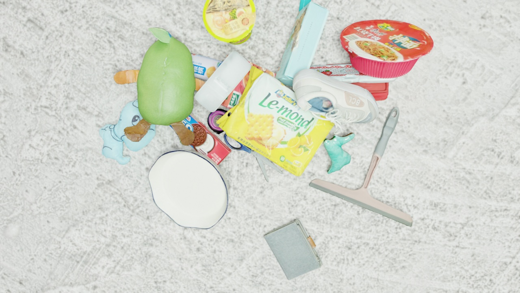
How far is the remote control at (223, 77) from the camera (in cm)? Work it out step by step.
Edges: (244, 57), (202, 106)
True span parallel to the image plane ~ 13.7 cm
Span in pixels = sqrt((244 - 202)**2 + (106 - 57)**2) = 65 px
Focal length ~ 370 px
Depth = focal length * true span / span in pixels = 370 * 13.7 / 65 = 78.0 cm
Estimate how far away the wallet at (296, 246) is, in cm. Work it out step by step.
Edges: (281, 226), (307, 272)
True span parallel to the image plane ~ 13.2 cm
Span in pixels = sqrt((307 - 281)**2 + (272 - 226)**2) = 53 px
Depth = focal length * true span / span in pixels = 370 * 13.2 / 53 = 92.2 cm
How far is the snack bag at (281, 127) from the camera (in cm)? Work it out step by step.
Edges: (239, 99), (317, 149)
True span parallel to the image plane ~ 21.0 cm
Span in pixels = sqrt((317 - 239)**2 + (149 - 99)**2) = 93 px
Depth = focal length * true span / span in pixels = 370 * 21.0 / 93 = 83.5 cm
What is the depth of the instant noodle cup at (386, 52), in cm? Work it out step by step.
Edges: (341, 44), (433, 44)
True span parallel to the image plane ~ 20.1 cm
Span in pixels = 433 - 341 = 92 px
Depth = focal length * true span / span in pixels = 370 * 20.1 / 92 = 80.8 cm
